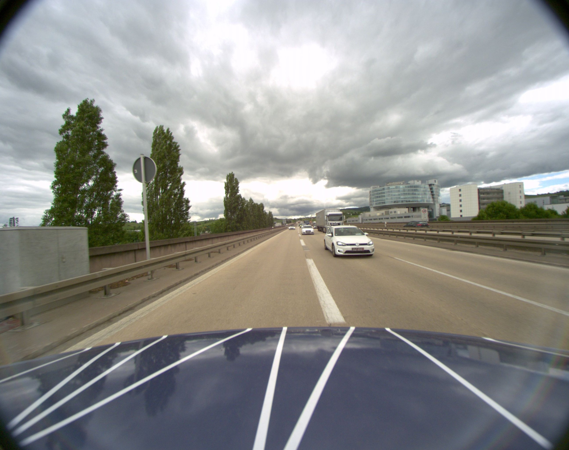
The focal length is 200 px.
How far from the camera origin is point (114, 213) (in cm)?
1548

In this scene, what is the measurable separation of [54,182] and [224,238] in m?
12.0

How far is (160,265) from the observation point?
5.62 metres

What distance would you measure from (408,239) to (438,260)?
9276 millimetres

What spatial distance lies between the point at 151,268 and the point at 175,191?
75.5 feet

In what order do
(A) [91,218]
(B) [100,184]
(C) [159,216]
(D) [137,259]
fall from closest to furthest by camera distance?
(D) [137,259], (B) [100,184], (A) [91,218], (C) [159,216]

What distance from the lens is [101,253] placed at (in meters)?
5.31

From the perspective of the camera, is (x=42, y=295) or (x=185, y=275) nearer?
(x=42, y=295)

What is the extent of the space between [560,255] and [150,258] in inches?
589

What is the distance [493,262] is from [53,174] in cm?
2483

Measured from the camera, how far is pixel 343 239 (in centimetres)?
1068

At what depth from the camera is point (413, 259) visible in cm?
930

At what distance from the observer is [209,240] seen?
39.4ft

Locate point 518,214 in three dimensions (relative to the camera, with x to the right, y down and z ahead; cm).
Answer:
(3786, -211, 3251)

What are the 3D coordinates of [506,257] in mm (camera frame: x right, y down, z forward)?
(9259, 1256, 8371)

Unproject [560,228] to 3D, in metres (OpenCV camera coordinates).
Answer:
(25.55, 0.09, 18.54)

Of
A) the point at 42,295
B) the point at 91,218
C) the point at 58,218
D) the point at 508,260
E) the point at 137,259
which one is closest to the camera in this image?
the point at 42,295

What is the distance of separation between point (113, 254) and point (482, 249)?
15.7m

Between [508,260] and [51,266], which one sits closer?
[51,266]

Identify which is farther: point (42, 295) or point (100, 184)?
point (100, 184)

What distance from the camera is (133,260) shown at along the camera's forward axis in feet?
20.8

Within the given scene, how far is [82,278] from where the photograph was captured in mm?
4263

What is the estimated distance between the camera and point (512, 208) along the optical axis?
105 feet
